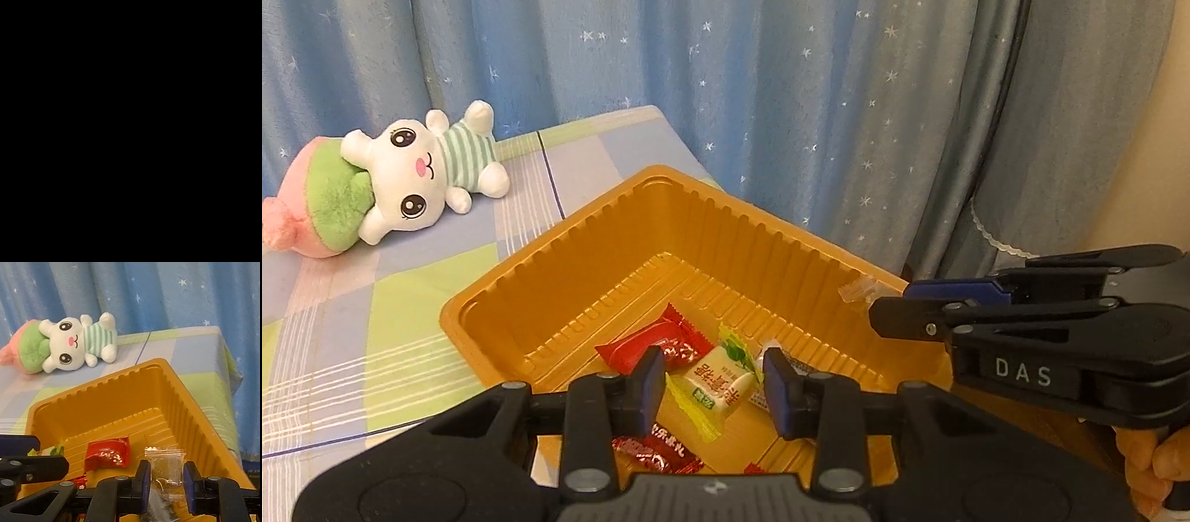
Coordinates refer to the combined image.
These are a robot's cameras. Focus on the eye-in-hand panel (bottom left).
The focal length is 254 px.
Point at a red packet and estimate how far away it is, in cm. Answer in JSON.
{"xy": [109, 453], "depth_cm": 29.1}
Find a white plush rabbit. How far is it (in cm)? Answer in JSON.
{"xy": [66, 345], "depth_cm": 51.4}
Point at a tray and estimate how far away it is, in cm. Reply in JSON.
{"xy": [100, 403], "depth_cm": 36.1}
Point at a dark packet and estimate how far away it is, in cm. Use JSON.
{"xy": [161, 517], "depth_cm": 22.0}
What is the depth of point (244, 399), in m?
0.875
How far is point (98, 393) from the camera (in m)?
0.356
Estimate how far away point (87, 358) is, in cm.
54.3
